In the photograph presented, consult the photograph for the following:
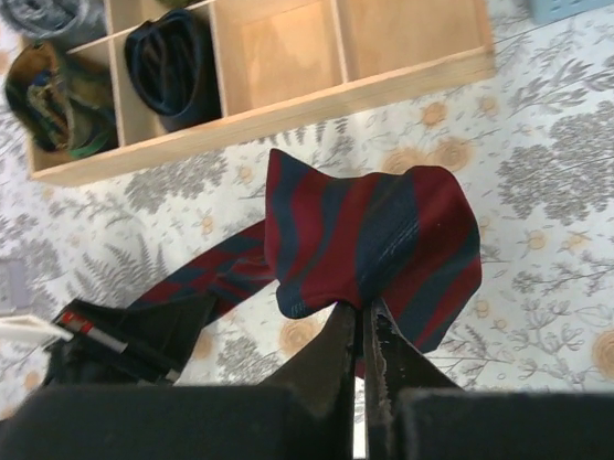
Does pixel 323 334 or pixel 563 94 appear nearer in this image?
pixel 323 334

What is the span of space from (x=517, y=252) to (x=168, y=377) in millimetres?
300

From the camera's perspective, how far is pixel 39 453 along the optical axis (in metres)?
0.032

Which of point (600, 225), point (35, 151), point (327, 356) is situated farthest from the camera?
point (35, 151)

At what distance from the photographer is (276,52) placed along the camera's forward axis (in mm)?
458

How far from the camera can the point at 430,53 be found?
0.401 meters

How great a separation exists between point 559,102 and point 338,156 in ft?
0.616

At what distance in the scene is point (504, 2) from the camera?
0.383 metres

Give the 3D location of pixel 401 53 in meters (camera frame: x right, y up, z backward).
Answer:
(0.082, 0.152, -0.410)

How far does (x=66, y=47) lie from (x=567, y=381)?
20.89 inches

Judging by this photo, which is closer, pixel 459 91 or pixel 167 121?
pixel 459 91

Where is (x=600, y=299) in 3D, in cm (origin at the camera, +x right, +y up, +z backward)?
(22.3, -5.3, -33.6)

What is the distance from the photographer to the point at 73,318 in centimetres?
36.5

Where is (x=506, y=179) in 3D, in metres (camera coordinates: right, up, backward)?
(0.161, 0.041, -0.371)

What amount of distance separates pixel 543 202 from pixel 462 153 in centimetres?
7.7

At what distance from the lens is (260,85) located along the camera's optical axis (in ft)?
1.512

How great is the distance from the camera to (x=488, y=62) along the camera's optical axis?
1.161 ft

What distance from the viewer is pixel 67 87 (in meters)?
0.450

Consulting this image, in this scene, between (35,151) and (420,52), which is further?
(35,151)

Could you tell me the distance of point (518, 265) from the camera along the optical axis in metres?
0.362

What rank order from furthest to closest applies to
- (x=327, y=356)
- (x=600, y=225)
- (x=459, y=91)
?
(x=459, y=91)
(x=600, y=225)
(x=327, y=356)

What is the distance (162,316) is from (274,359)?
10.4 cm

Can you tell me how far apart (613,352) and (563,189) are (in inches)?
5.13
